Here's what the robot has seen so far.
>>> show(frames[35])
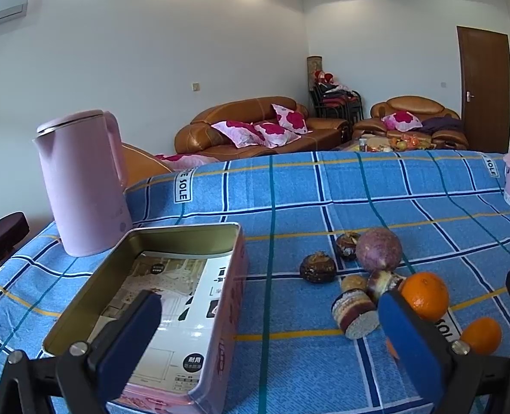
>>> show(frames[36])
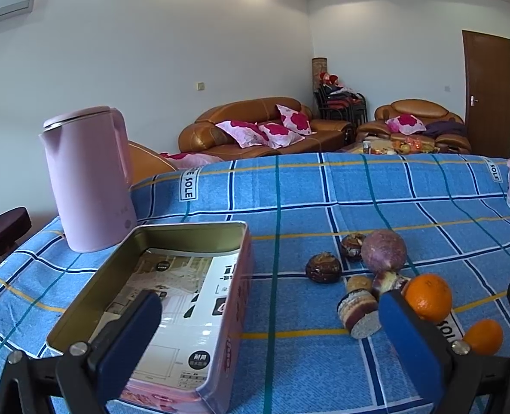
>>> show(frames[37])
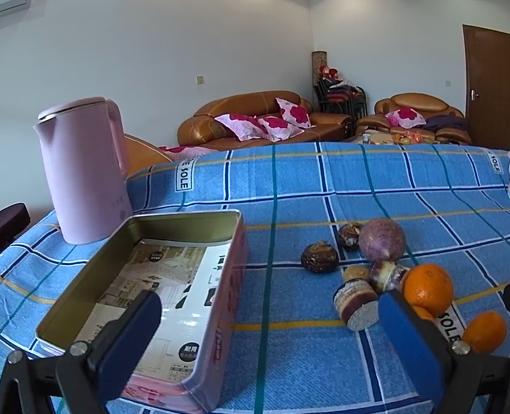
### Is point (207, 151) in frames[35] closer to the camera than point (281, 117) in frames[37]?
Yes.

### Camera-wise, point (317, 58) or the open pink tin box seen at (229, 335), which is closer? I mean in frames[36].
The open pink tin box seen at (229, 335).

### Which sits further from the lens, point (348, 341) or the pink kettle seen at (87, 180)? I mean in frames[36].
The pink kettle seen at (87, 180).

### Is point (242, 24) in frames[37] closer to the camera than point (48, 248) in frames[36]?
No.

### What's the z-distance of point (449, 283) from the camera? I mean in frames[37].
6.3 inches.

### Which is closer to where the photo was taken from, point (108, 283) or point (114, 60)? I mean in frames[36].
Point (108, 283).

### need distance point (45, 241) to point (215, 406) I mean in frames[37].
15.4 inches.

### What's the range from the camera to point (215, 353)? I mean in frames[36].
5.5 inches.

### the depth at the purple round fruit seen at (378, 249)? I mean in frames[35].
8.9 inches.

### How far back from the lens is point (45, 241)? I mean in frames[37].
13.2 inches.

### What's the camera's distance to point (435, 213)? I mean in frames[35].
13.0 inches.

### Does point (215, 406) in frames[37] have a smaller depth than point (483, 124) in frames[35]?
Yes.

